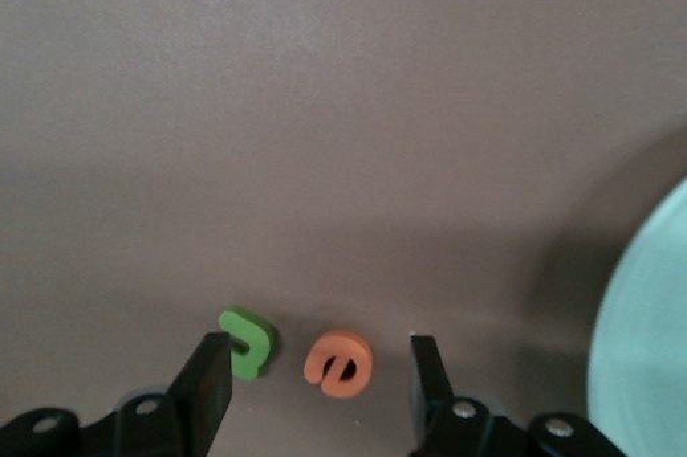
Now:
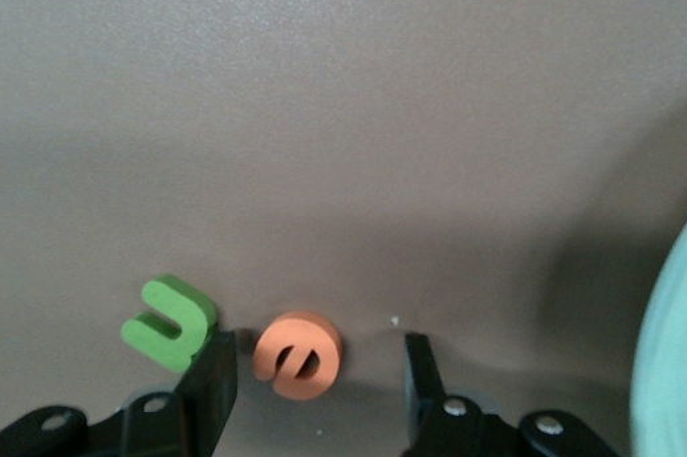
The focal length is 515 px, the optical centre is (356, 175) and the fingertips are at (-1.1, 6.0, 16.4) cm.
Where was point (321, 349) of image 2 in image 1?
[356, 358]
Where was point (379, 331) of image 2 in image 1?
[401, 340]
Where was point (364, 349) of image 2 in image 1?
[389, 355]
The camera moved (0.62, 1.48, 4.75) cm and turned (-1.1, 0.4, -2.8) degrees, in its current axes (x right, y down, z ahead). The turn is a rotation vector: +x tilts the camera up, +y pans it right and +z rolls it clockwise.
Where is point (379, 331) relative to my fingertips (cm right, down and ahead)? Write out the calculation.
In image 1: (401, 340)
Lens distortion: small
Corrected for the turn = (401, 340) rotated by (1.1, -0.4, 2.8) degrees = (389, 331)
Disparity in x = 389 - 379 = 10 px
Pixels from centre = 389 - 356 = 33 px
Depth = (focal length * move right - pixels from centre * move ahead) / disparity = (515 * 0.62 - 33 * 4.75) / 10 = (319.3 - 156.75) / 10 = 162.55 / 10 = 16.3 cm
Right of the camera = (x - centre x) * depth / focal length = (379 - 356) * 16.3 / 515 = 0.7 cm
Down from the camera = (y - centre y) * depth / focal length = (331 - 175) * 16.3 / 515 = 4.9 cm
Offset = (right, down, depth) - fingertips = (0.7, 4.9, 16.3) - (-1.1, 6.0, 16.4) = (1.8, -1.1, -0.1) cm
Between the fingers? maybe
